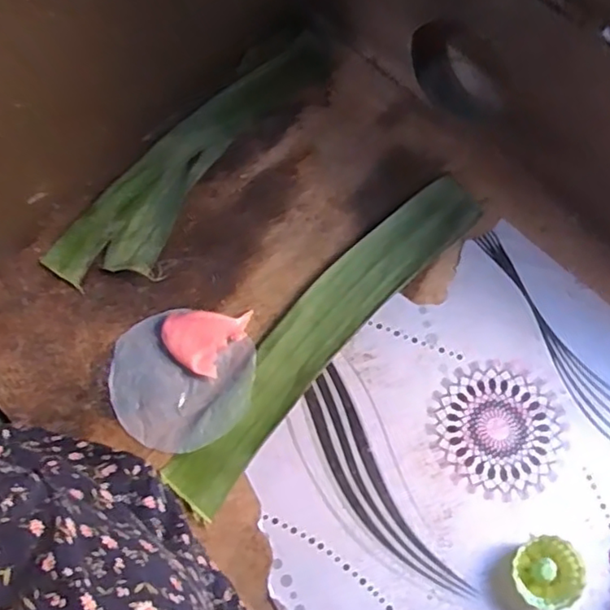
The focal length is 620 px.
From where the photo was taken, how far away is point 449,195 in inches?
26.13

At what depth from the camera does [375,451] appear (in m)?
0.568

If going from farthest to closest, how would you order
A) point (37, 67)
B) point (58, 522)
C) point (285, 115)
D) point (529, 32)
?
point (285, 115)
point (529, 32)
point (37, 67)
point (58, 522)

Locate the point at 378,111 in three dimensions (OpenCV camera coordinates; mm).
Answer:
(85, -217, 719)

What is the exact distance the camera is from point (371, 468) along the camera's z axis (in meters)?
0.562

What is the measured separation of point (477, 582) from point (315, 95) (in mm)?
538

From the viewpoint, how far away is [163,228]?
662 millimetres

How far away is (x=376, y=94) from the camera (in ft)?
2.386

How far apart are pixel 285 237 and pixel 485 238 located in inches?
8.26

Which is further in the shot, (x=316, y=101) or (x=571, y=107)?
(x=316, y=101)

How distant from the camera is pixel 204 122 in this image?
70.4cm

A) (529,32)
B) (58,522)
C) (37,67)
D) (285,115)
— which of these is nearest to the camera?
(58,522)

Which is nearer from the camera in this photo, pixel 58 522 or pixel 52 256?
pixel 58 522

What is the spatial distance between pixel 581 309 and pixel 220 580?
0.435 m

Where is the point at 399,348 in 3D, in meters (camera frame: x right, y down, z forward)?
(0.094, 0.043, 0.604)

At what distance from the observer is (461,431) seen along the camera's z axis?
1.866 feet

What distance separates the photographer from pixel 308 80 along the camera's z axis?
72.5 centimetres

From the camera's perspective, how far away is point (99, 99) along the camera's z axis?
637mm

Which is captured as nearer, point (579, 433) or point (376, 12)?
point (579, 433)

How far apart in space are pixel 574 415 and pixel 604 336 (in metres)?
0.093

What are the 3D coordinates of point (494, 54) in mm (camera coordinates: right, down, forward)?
(196, -256, 651)

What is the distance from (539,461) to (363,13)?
20.64 inches

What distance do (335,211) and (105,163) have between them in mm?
248
